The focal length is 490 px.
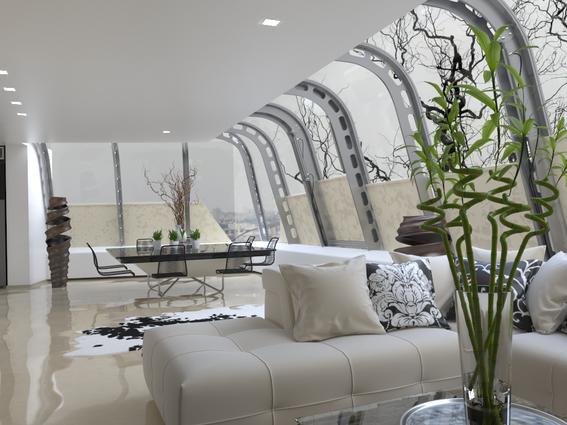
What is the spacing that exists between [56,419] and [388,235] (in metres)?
5.30

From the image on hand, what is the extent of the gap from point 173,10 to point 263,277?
2.23 meters

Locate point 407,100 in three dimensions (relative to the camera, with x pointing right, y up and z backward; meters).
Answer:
(1.55, 1.40, -6.16)

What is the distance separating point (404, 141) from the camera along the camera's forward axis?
235 inches

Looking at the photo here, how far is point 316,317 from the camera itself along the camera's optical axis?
9.90 ft

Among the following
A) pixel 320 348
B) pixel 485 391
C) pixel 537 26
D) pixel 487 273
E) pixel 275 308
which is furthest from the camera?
pixel 537 26

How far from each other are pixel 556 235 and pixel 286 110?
5.10m

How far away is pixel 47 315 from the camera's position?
22.2ft

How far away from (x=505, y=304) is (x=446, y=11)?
3892mm

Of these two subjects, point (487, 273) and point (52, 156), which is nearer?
point (487, 273)

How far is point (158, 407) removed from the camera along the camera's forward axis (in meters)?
2.93

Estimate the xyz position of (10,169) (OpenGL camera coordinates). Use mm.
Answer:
(-5565, 874, -10000)

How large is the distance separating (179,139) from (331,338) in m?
7.48

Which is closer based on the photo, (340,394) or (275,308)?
(340,394)

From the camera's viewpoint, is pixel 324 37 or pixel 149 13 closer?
pixel 149 13

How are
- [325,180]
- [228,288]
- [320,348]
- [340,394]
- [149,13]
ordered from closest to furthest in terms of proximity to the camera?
[340,394] < [320,348] < [149,13] < [325,180] < [228,288]

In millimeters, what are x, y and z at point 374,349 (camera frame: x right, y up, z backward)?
(514, -773, -2771)

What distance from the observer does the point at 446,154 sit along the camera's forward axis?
1.72 meters

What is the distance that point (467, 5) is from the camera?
4300mm

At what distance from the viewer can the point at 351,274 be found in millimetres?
3183

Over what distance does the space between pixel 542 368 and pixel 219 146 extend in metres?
9.55

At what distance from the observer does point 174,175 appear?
37.8ft

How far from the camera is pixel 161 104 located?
692 cm
